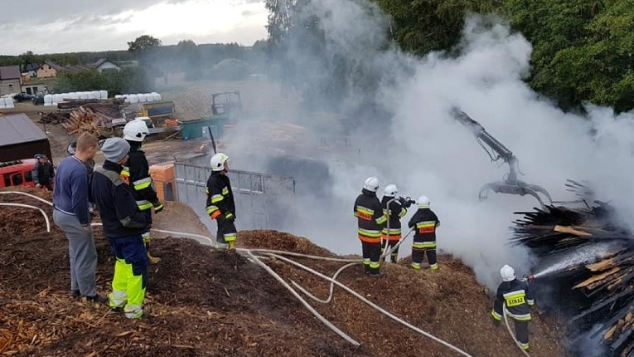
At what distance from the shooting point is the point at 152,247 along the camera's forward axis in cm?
667

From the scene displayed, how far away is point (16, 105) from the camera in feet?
157

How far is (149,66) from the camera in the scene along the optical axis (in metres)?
61.3

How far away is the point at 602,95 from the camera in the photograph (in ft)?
48.0

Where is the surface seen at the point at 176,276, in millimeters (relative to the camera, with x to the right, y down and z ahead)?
(-1630, 1136, 5903)

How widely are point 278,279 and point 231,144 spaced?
17.1 meters

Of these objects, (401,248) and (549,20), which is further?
(549,20)

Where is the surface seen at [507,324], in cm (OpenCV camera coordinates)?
(280, 214, 759)

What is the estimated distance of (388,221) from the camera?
9433 mm

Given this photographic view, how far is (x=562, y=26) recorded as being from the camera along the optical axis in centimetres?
1649

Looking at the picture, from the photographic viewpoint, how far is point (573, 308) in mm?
8283

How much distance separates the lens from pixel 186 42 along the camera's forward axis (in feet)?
233

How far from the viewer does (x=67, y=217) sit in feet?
16.1

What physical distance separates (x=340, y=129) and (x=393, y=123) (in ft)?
26.7

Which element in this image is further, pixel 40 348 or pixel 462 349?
pixel 462 349

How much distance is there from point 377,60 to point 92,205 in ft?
45.6

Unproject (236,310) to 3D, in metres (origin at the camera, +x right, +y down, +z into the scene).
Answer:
(-0.87, 1.43, 5.52)

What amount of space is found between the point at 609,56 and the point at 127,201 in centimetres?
1511

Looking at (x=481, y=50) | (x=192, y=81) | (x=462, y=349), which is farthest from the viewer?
(x=192, y=81)

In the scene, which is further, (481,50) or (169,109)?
(169,109)

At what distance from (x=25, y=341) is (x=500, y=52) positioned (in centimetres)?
1551

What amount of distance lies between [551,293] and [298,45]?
2046cm

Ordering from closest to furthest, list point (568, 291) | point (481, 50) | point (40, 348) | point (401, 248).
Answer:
1. point (40, 348)
2. point (568, 291)
3. point (401, 248)
4. point (481, 50)
